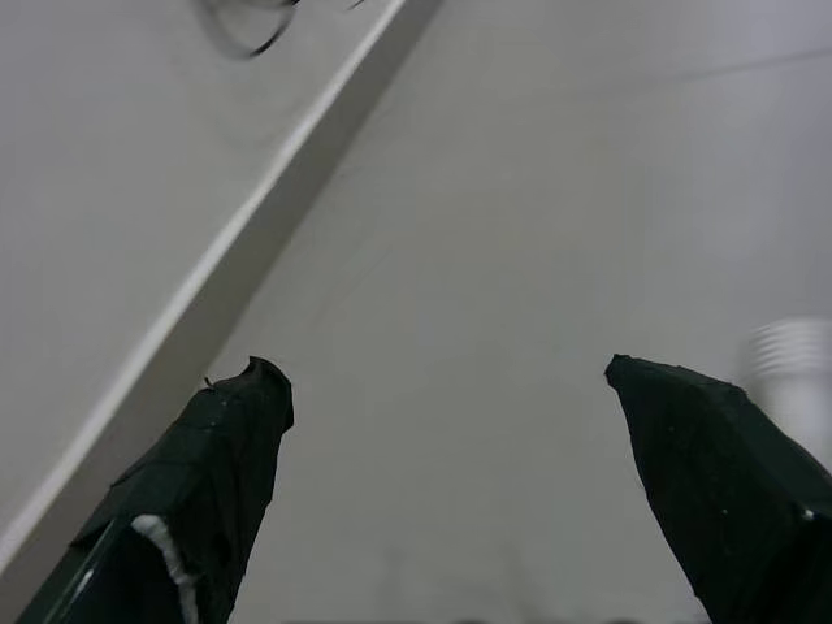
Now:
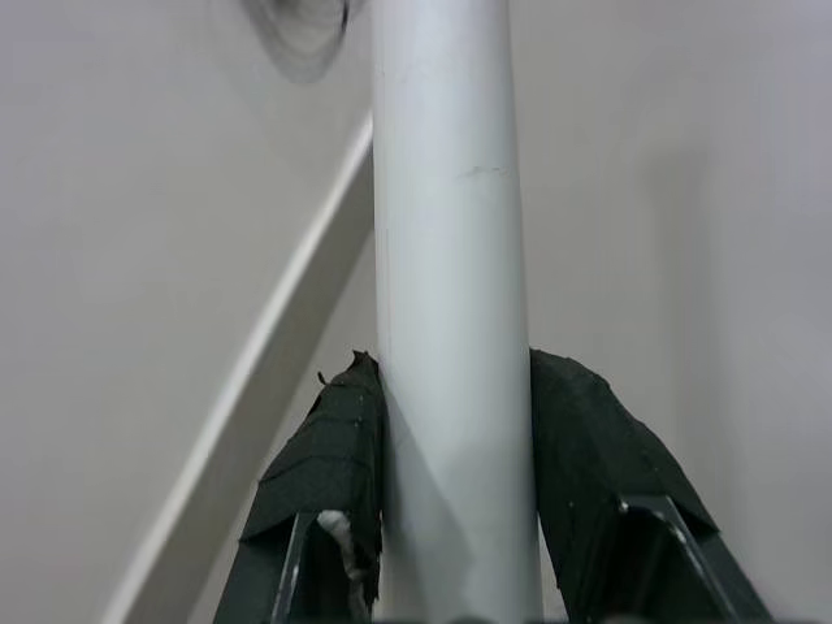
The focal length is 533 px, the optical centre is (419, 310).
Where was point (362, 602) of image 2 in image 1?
on the gripper
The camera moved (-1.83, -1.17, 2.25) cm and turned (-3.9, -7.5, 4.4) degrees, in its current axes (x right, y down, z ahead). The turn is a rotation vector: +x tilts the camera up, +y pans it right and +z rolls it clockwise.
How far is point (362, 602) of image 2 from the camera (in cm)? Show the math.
In image 1: it moves with the camera, so can't triangulate
Depth ≈ 6.6 cm
